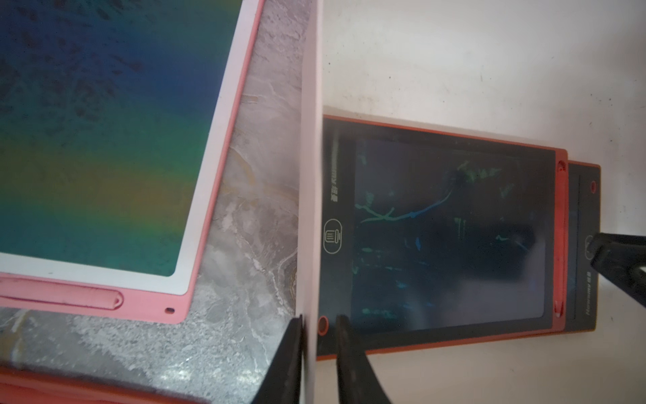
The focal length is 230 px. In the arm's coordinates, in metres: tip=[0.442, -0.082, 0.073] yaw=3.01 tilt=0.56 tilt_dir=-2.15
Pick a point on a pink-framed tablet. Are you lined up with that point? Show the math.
Pink-framed tablet: pixel (105, 139)
Spot straight below the gripper: (298, 282)
Gap right in the picture ≈ -0.106 m
Gap up in the picture ≈ 0.081 m
Picture right, in the arm's axes = (cos(yaw), sin(yaw)) = (cos(3.01), sin(3.01)) = (-0.991, 0.131)
Picture up, in the arm's axes = (-sin(yaw), cos(yaw)) = (-0.131, -0.991)
Move = gap right · picture right + gap up · picture up = -0.106 · (-0.991, 0.131) + 0.081 · (-0.131, -0.991) = (0.094, -0.094) m
New position = tip + move = (0.442, -0.082) + (0.094, -0.094) = (0.536, -0.176) m
Length of the move = √(0.094² + (-0.094)²) = 0.133 m
Lined up (within 0.02 m)? 0.133 ≥ 0.02, so no
